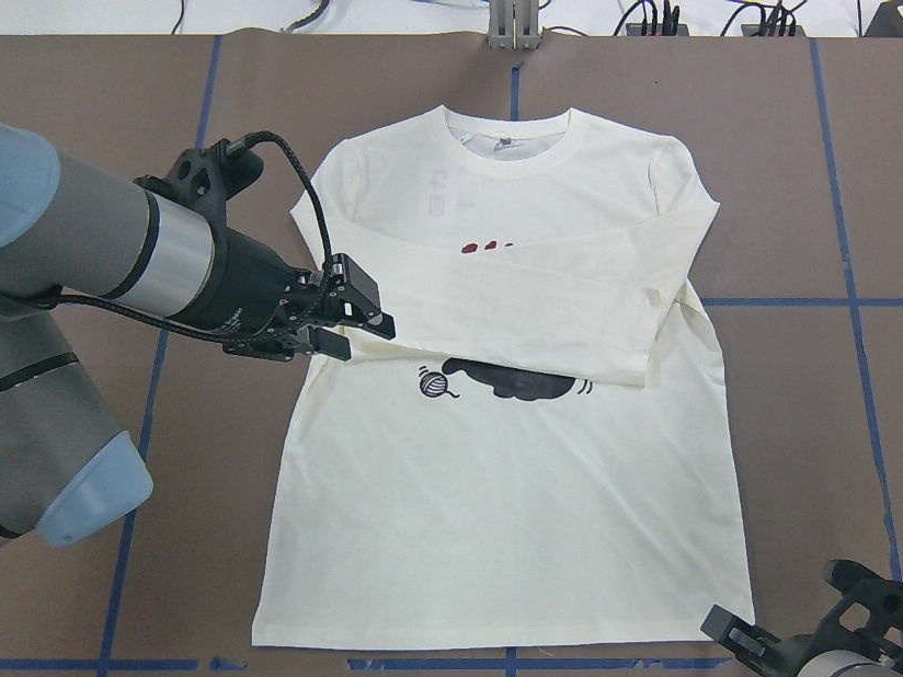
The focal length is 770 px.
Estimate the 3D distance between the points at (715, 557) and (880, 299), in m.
0.372
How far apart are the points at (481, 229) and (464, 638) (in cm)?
47.5
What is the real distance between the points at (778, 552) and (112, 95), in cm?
99.7
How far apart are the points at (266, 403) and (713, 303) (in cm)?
52.3
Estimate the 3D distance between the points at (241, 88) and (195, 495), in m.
0.533
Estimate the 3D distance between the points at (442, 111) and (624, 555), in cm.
60.6
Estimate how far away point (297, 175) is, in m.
0.961
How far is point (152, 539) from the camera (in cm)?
79.5
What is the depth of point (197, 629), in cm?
76.4
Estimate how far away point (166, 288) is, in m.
0.488
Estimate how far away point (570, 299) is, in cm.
89.5
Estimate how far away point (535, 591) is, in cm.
77.9
